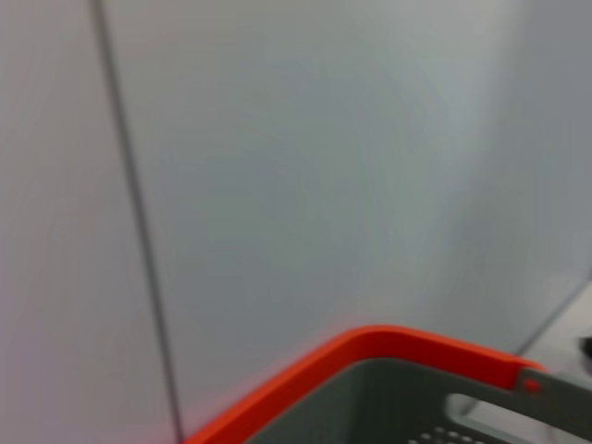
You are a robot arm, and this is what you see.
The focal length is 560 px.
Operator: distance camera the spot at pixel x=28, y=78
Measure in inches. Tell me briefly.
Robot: I'd estimate 8.7 inches.
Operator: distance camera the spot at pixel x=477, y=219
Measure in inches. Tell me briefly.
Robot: I'd estimate 21.1 inches.
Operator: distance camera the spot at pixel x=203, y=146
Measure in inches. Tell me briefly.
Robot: I'd estimate 11.3 inches.
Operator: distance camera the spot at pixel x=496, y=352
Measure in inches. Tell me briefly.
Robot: I'd estimate 15.5 inches.
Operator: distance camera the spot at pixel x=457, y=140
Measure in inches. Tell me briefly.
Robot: I'd estimate 18.7 inches.
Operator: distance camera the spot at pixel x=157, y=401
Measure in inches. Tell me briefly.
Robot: I'd estimate 12.0 inches.
